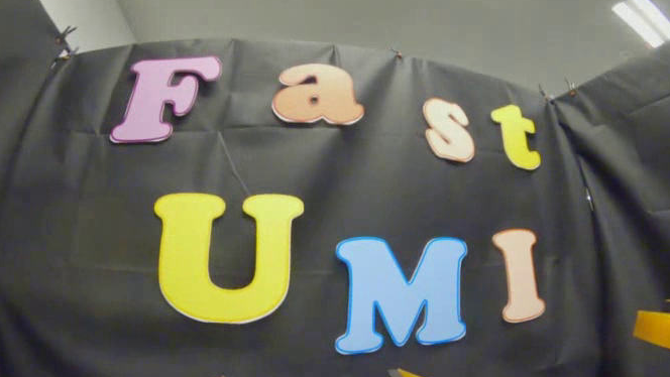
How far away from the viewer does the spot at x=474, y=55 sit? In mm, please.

2135 mm

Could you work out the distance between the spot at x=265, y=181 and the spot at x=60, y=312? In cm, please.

63.9 cm

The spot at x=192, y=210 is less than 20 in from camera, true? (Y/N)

N

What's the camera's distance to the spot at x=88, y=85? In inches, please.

30.0 in

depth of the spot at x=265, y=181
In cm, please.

77.9 cm

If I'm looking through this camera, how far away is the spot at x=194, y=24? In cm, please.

193.5 cm

